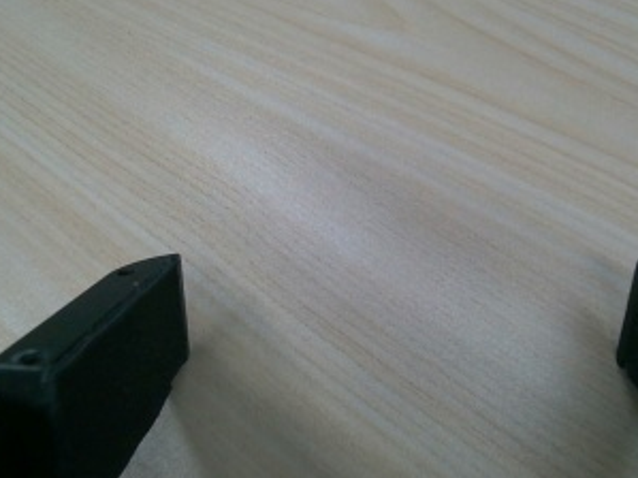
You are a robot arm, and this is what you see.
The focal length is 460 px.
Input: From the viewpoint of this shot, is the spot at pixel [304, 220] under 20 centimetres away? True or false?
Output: true
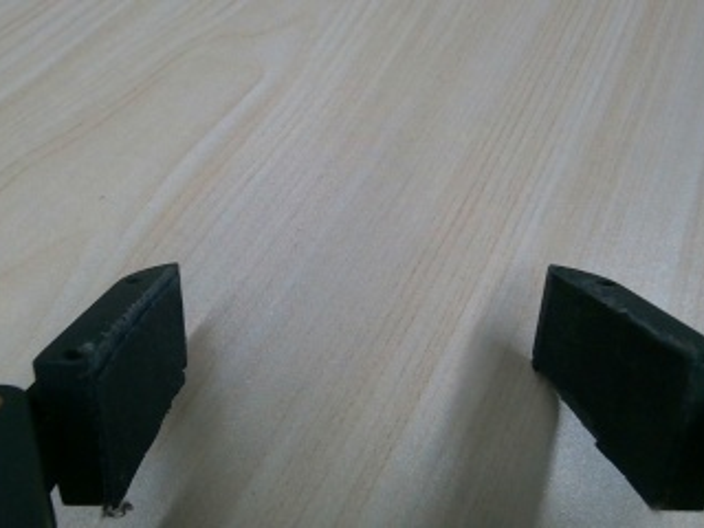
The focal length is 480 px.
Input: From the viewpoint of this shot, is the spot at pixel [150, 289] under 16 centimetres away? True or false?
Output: true
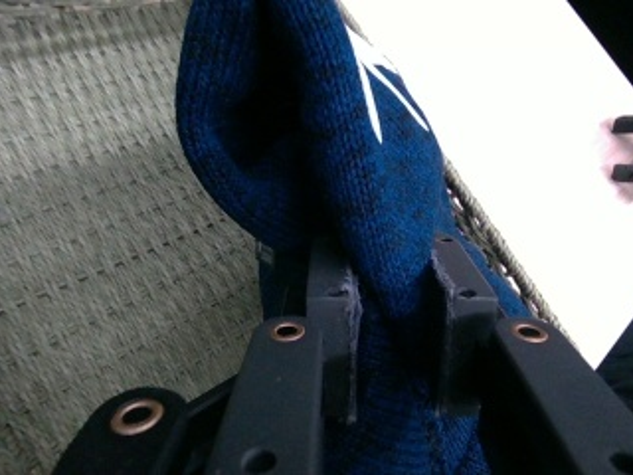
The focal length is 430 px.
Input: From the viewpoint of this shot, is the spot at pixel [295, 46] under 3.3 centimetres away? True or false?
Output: false
